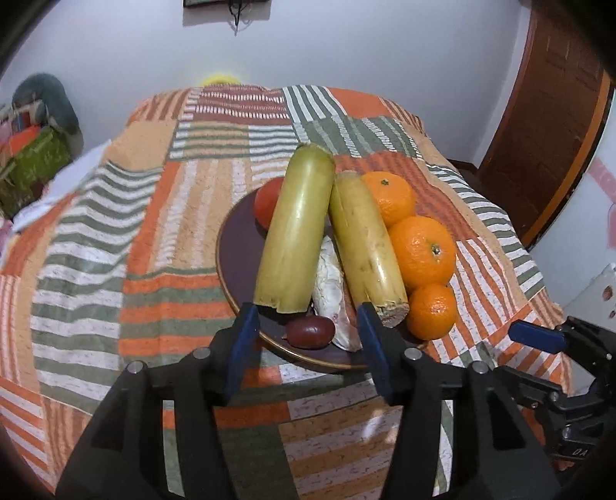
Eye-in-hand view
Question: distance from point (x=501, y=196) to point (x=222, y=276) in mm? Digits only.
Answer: 2179

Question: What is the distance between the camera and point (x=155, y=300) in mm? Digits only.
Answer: 141

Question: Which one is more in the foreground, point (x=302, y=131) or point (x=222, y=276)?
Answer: point (x=222, y=276)

